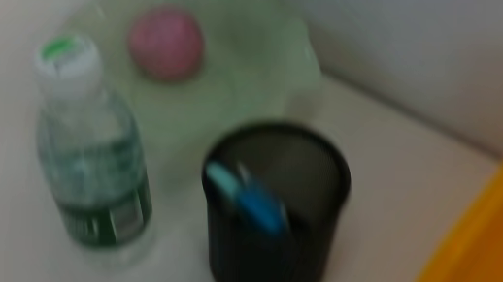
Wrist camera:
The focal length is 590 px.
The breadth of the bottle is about 56 millimeters.
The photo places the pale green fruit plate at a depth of 517 millimeters.
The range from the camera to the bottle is 322 millimeters.
